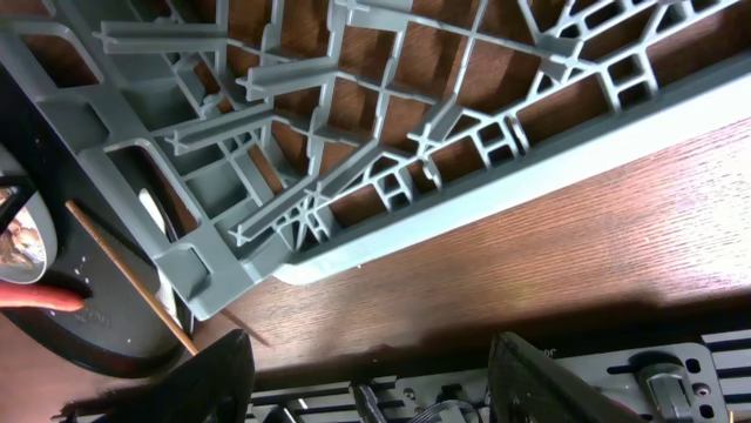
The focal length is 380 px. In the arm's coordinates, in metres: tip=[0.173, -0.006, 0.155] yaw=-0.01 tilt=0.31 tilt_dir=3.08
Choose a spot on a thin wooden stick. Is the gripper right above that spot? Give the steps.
Thin wooden stick: pixel (76, 212)
Where the gripper would land: (453, 167)
Offset right in the picture ≈ -0.353 m
Offset up in the picture ≈ -0.079 m
Picture right, in the arm's axes = (cos(yaw), sin(yaw)) = (cos(-0.01), sin(-0.01)) = (1.000, -0.010)
Picture up, in the arm's axes = (-sin(yaw), cos(yaw)) = (0.010, 1.000)
Move = offset right * picture right + offset up * picture up = -0.353 * (1.000, -0.010) + (-0.079) * (0.010, 1.000) = (-0.354, -0.075) m
New position = tip + move = (0.173, -0.006) + (-0.354, -0.075) = (-0.181, -0.081) m
Distance to move = sqrt((-0.354)^2 + (-0.075)^2) = 0.362 m
Lined up (within 0.02 m)? 0.362 >= 0.02, so no
